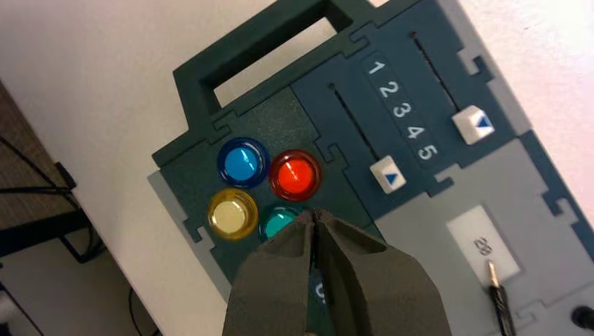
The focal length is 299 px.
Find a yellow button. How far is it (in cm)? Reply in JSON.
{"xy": [233, 213], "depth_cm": 18.1}
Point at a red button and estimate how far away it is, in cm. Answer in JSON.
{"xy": [294, 176], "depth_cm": 17.7}
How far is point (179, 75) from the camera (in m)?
0.186
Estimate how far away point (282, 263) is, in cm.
8.2
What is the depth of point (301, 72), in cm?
18.0
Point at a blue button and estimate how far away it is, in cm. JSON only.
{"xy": [242, 161], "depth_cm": 17.8}
